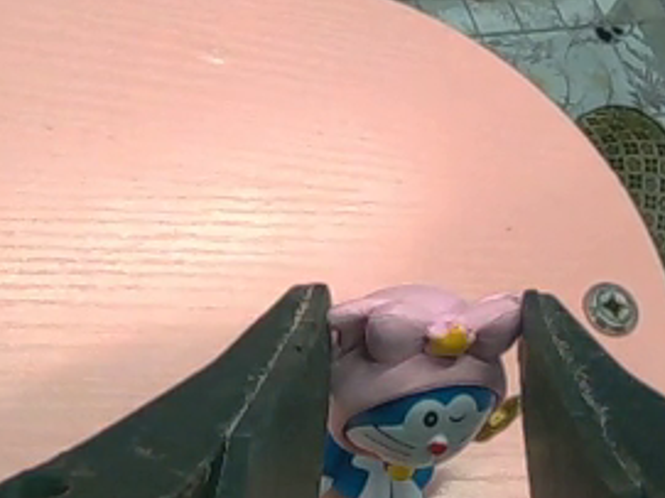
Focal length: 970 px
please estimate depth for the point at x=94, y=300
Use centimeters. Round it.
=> Looks like 19 centimeters.
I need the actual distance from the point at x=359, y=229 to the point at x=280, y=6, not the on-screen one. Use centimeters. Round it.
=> 6 centimeters
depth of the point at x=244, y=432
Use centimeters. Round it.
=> Its depth is about 9 centimeters.
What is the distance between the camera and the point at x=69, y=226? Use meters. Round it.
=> I'd estimate 0.19 meters.
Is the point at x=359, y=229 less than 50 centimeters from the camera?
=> Yes.
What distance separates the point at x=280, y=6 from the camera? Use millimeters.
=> That's 233 millimeters.
